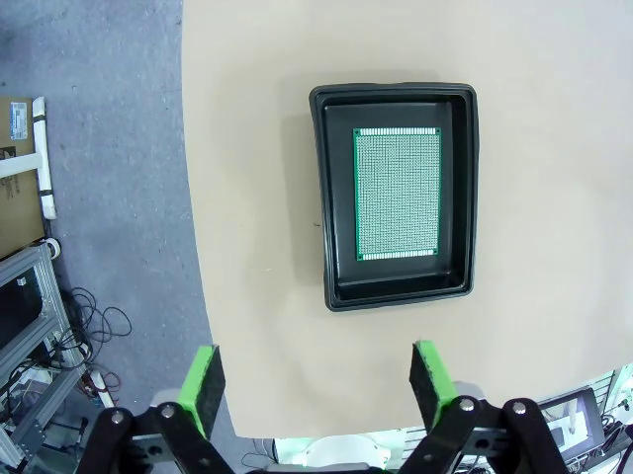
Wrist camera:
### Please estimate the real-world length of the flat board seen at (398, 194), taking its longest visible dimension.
roughly 11.9 cm

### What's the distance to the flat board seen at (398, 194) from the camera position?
roughly 31.2 cm

